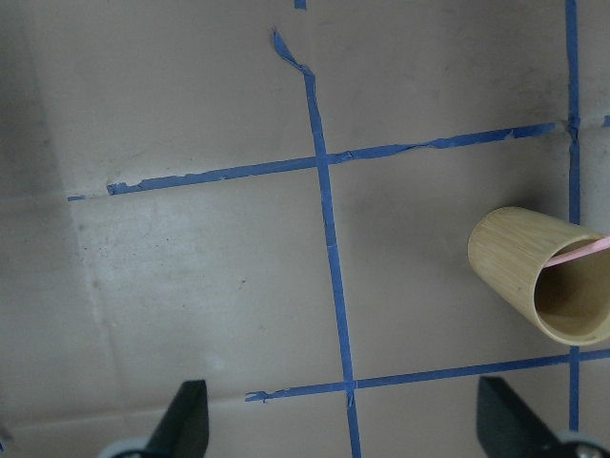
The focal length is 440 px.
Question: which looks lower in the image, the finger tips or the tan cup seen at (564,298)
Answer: the finger tips

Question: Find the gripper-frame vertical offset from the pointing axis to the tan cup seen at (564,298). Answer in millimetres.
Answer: down: 21 mm

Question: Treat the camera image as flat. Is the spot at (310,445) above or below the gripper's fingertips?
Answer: below

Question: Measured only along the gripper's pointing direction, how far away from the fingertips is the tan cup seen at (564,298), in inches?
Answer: 8.5 in

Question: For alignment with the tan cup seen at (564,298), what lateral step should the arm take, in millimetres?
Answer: right: 208 mm

